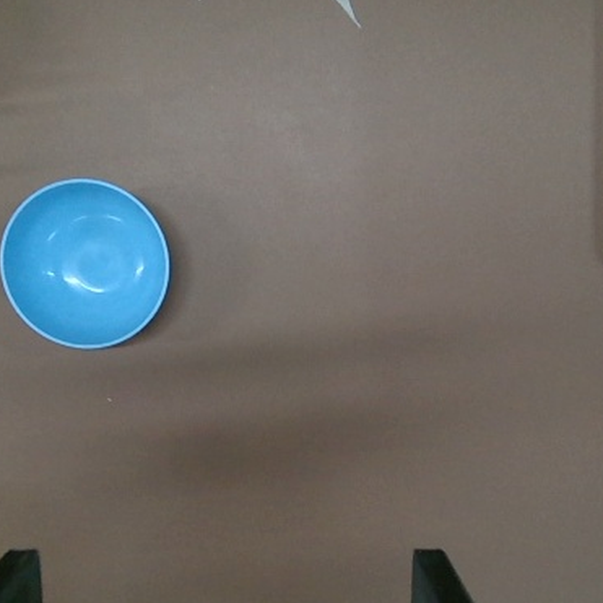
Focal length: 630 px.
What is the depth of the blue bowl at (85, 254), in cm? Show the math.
True size ≈ 13.8 cm
Edge pixels: (84, 179), (84, 348)
Apparent size = 348 - 179 = 169 px
Depth = focal length × true size / apparent size = 630 × 13.8 / 169 = 51.4 cm
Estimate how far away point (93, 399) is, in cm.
56.8
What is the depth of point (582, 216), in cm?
54.7
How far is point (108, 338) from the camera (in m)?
0.53
